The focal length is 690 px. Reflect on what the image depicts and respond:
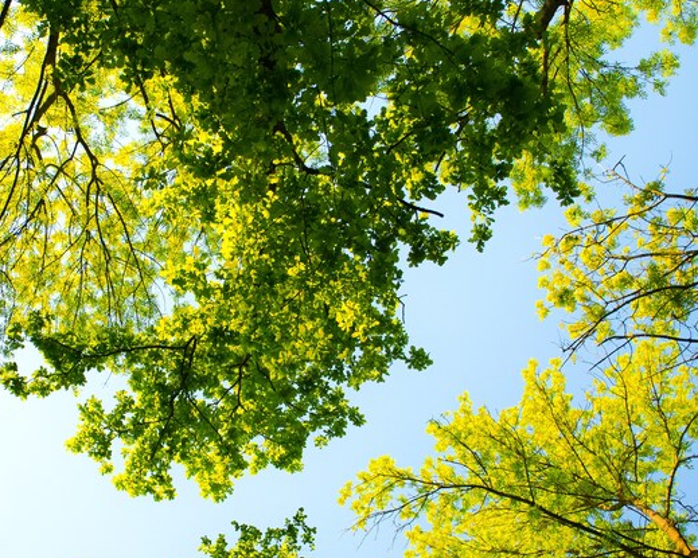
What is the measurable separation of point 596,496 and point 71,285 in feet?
25.0

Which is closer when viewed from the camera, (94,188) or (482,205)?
(482,205)

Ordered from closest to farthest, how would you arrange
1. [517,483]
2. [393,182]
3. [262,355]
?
[393,182]
[262,355]
[517,483]

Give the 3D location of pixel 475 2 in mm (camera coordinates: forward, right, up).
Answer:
(5204, 817, 1833)

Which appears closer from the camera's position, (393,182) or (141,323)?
(393,182)

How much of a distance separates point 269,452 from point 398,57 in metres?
5.57

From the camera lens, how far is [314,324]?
7.36m

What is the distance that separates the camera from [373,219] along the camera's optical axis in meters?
5.42

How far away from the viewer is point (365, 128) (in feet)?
16.5

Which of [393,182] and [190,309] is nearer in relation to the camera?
[393,182]

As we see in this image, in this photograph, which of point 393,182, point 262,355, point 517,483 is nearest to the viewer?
point 393,182

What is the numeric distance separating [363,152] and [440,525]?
23.1 feet

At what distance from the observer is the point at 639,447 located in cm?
1038

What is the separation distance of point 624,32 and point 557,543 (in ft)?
21.0

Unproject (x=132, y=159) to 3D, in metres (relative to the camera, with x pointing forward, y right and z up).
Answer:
(9.15, -2.88, 1.53)

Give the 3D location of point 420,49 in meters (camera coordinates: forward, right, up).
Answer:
(4.65, 0.41, 1.38)

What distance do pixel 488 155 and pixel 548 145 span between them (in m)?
3.06

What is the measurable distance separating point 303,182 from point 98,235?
4.17 metres

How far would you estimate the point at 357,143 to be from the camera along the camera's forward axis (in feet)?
16.5

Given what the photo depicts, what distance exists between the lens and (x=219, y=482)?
867 cm

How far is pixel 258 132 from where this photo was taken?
4565mm

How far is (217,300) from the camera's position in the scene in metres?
7.82

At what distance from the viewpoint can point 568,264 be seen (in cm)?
765
